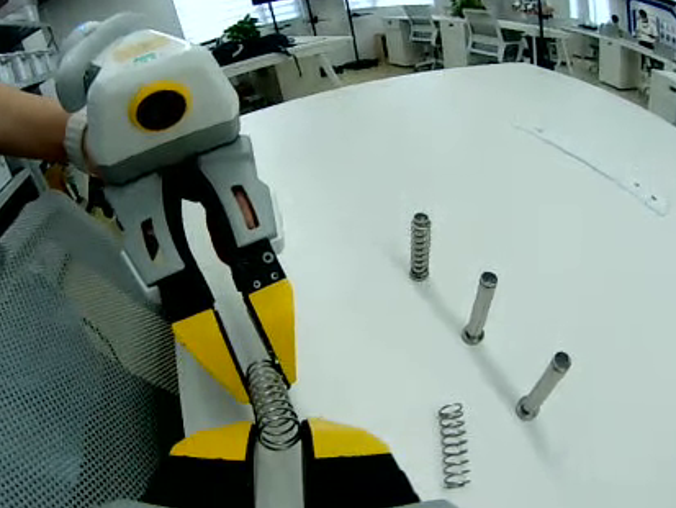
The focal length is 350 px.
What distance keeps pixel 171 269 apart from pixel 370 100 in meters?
0.657

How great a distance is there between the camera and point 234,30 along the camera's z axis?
2.381 m

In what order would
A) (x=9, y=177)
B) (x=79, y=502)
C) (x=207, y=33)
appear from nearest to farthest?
(x=79, y=502) → (x=9, y=177) → (x=207, y=33)

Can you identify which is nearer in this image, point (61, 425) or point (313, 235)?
point (61, 425)

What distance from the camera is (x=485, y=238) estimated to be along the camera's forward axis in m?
0.319

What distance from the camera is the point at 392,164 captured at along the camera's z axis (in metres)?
0.452

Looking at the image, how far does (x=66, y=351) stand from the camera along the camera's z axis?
0.636 feet

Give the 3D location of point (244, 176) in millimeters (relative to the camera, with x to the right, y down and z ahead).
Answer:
(-48, -41, 175)

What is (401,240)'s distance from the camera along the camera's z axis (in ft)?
1.090

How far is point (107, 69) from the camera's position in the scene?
107 millimetres

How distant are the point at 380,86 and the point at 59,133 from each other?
74.5 cm

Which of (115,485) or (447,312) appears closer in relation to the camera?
(115,485)

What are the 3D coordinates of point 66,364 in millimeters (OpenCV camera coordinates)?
(-196, 83, 186)

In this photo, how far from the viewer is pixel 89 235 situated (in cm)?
26.8

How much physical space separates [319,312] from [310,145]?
35.1 centimetres

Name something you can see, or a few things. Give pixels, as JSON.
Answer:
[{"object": "mesh chair", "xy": [28, 395]}]

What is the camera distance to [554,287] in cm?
26.0

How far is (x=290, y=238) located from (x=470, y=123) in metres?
0.399
